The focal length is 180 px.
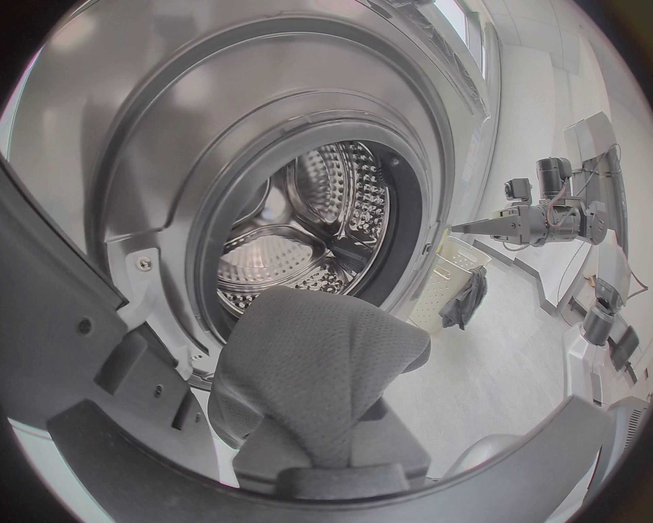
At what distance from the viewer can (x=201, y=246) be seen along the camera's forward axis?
100 mm

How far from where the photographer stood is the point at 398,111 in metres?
0.127

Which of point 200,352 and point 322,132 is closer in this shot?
point 322,132

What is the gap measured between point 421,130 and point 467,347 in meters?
0.935

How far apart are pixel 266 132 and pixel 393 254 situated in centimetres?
27.8

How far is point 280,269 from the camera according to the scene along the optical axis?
0.475m

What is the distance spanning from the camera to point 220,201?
0.094m

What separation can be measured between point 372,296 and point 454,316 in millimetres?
429

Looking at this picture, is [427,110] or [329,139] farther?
[427,110]

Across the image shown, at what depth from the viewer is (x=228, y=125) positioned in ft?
0.251

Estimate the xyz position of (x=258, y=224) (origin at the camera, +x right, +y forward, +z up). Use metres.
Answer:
(-0.160, 0.406, 0.085)

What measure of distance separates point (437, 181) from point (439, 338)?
772 mm

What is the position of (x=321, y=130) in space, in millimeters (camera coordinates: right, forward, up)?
(-3, 103, 86)

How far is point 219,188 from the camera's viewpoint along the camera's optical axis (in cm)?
9.0

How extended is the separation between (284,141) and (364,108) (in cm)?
7.5

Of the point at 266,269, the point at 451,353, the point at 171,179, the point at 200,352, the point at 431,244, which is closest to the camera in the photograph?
the point at 171,179

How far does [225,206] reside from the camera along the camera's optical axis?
0.317ft

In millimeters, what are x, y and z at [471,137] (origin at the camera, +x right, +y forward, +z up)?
(246, 210, 207)

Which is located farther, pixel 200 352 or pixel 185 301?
pixel 200 352

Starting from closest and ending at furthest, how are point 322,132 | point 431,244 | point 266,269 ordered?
point 322,132 → point 431,244 → point 266,269

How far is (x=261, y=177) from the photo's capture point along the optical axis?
0.099m

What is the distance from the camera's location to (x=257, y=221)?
0.399 metres

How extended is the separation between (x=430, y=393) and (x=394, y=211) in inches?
24.99
